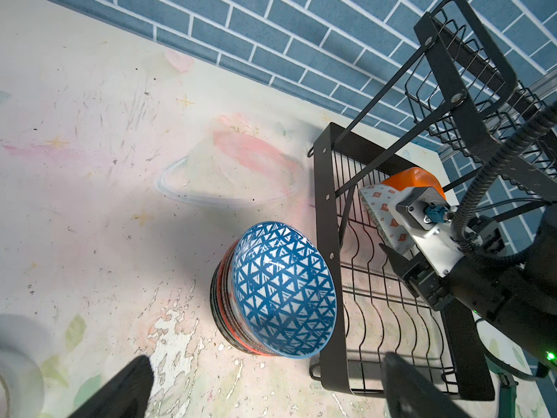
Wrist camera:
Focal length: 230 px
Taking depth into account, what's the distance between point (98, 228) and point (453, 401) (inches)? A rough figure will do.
About 24 inches, straight-line.
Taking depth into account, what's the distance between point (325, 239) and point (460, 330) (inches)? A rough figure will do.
About 12 inches, straight-line.
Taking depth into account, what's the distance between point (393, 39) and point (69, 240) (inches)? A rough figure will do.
About 26 inches, straight-line.
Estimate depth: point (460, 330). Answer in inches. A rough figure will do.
17 inches.
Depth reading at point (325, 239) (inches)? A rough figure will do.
Close to 14 inches.
